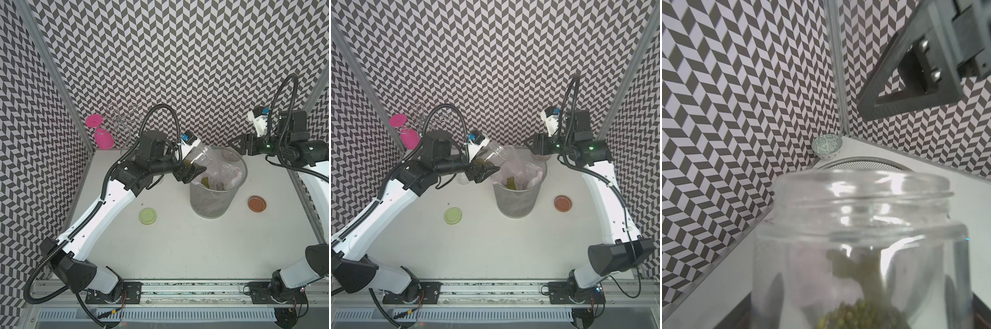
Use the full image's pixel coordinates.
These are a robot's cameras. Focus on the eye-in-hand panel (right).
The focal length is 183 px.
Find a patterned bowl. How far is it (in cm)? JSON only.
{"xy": [827, 145], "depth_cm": 64.2}
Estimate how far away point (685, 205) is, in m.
0.372
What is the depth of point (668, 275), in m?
0.386
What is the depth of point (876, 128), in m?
0.741
